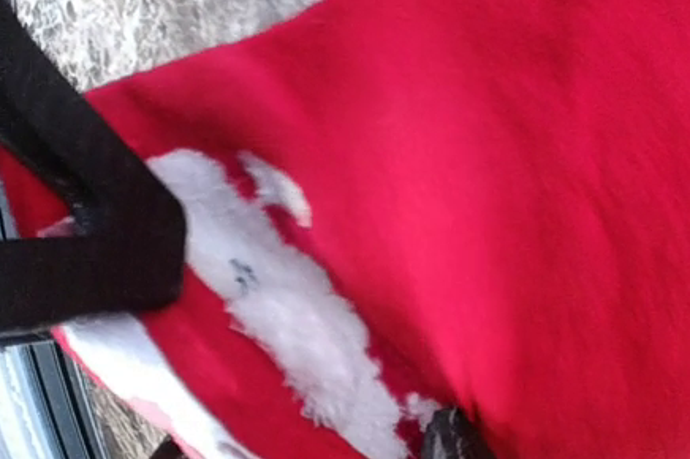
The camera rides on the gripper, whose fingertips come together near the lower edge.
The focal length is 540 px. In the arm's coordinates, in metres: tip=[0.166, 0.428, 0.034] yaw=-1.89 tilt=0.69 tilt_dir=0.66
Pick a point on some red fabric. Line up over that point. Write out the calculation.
Red fabric: at (554, 130)
Where the gripper would land: (326, 444)
Offset right in the picture ~ 0.027 m
Offset up in the picture ~ 0.048 m
Picture right, in the arm's axes = (cos(yaw), sin(yaw)) = (cos(-1.89), sin(-1.89)) = (-0.314, -0.949)
Picture up, in the arm's axes = (-sin(yaw), cos(yaw)) = (0.949, -0.314)
Move = offset right * picture right + offset up * picture up = 0.027 * (-0.314, -0.949) + 0.048 * (0.949, -0.314) = (0.037, -0.041) m
Target = tip + move = (0.166, 0.428) + (0.037, -0.041) = (0.203, 0.387) m
Length of the move = sqrt(0.037**2 + (-0.041)**2) = 0.055 m
Lined up to begin with (within 0.02 m)? 0.055 >= 0.02, so no
